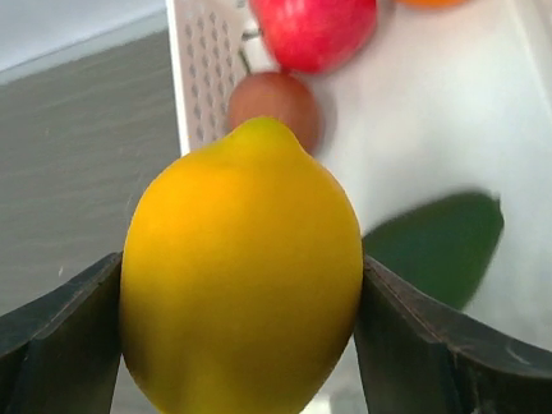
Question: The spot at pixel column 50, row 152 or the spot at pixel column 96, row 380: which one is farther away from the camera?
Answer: spot at pixel column 50, row 152

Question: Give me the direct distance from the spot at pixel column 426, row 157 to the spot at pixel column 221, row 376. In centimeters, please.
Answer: 23.1

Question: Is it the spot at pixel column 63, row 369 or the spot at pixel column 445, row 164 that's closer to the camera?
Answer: spot at pixel column 63, row 369

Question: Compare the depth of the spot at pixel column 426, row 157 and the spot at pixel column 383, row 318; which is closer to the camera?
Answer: spot at pixel column 383, row 318

